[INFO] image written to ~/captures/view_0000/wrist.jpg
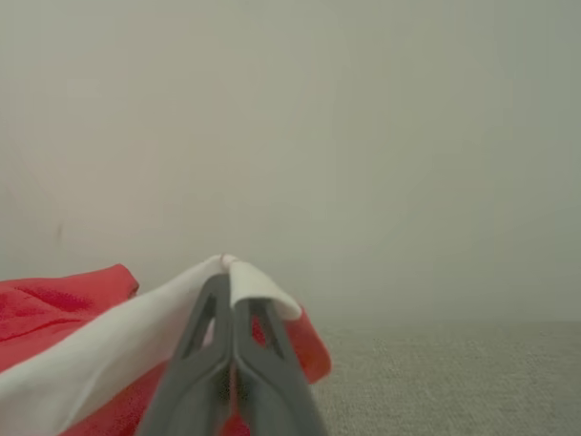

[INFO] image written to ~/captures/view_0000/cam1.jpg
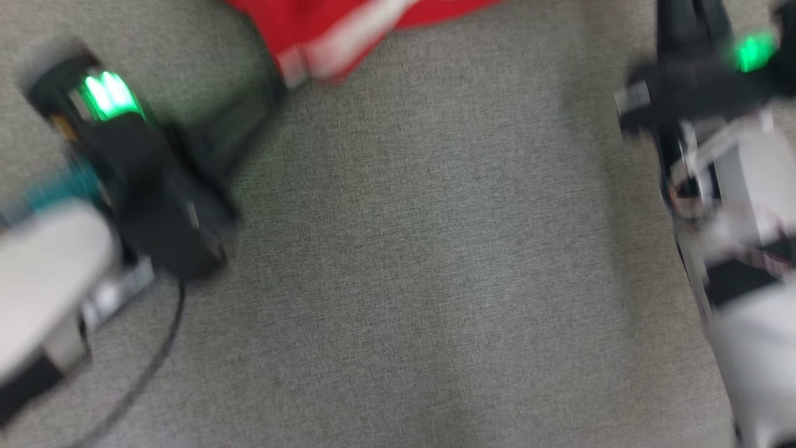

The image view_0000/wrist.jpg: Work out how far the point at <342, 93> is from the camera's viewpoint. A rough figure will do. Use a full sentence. The z-distance from the camera to the point at <342, 93> is 35 cm.
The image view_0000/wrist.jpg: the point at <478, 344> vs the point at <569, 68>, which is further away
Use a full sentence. Of the two, the point at <478, 344> and the point at <569, 68>, the farther is the point at <569, 68>.
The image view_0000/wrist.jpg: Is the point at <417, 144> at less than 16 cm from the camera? No
